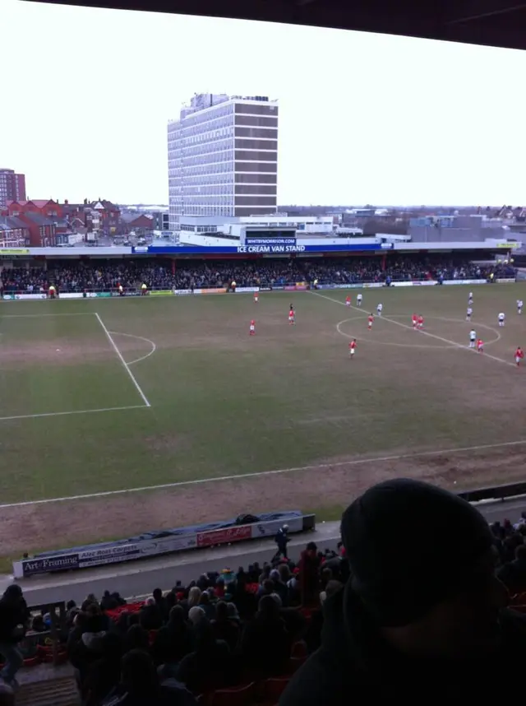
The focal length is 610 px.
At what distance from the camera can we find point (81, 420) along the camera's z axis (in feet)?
77.3

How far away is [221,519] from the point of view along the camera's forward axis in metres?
16.0

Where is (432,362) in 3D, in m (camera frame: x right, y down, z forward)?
(9.14, 0.51, 33.06)

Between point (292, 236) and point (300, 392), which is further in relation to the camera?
point (292, 236)

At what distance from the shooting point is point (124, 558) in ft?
46.3

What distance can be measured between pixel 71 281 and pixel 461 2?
51.9 metres

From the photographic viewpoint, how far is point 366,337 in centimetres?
3975

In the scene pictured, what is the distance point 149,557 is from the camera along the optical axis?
14273 millimetres

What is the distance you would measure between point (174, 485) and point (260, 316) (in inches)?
1181

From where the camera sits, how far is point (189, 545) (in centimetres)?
1455

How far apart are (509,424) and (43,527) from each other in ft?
55.5

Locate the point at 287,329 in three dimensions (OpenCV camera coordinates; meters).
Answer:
(1.65, -1.60, 41.81)

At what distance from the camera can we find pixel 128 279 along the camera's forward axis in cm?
6044

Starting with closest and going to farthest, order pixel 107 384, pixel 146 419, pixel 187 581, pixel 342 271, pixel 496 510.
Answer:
1. pixel 187 581
2. pixel 496 510
3. pixel 146 419
4. pixel 107 384
5. pixel 342 271

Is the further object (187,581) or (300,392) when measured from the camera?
(300,392)

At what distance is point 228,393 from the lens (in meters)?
27.1

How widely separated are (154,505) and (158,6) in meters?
12.2

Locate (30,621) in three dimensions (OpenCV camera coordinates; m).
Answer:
(-4.00, 4.63, 10.58)

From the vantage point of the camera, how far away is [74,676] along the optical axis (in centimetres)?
754

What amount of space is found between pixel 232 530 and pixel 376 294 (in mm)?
47238

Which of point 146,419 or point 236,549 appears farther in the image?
point 146,419

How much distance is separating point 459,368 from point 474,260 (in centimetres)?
4760

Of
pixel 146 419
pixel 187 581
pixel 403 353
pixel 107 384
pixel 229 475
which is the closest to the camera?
pixel 187 581
